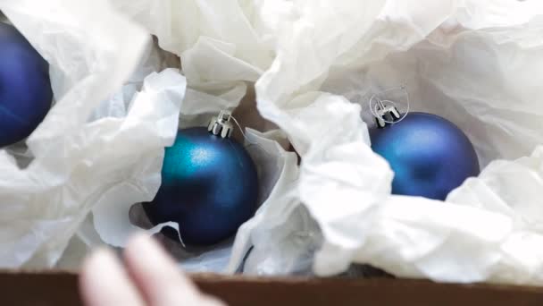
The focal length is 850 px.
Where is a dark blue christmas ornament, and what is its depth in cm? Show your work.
Pixel: (204, 185)
Edge pixels: (190, 244), (224, 112)
Size in pixels = √((224 - 190)² + (244 - 112)²) = 136 px
Physical size ≈ 6.9 cm
Distance from the camera = focal length × physical size / size in pixels = 850 × 6.9 / 136 = 43.1 cm
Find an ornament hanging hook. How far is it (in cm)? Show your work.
Pixel: (387, 108)
Edge pixels: (375, 117), (408, 93)
Size in pixels = √((408 - 375)² + (117 - 93)²) = 41 px
Physical size ≈ 2.1 cm
Distance from the camera = focal length × physical size / size in pixels = 850 × 2.1 / 41 = 43.5 cm
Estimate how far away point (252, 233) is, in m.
0.416
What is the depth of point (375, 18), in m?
0.439
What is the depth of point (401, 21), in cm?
43.9
